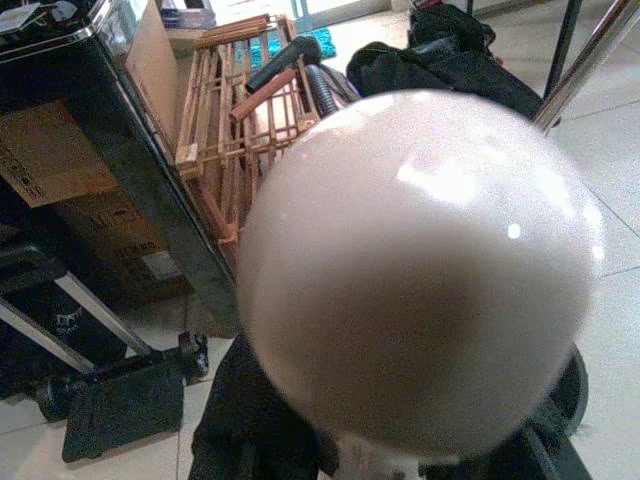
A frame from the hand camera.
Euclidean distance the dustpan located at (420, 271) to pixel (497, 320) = 1 cm
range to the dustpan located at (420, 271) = 5 cm
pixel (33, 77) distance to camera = 48 cm
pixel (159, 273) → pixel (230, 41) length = 58 cm
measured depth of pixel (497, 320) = 5 cm
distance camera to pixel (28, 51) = 47 cm
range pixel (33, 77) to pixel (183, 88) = 44 cm
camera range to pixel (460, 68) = 111 cm
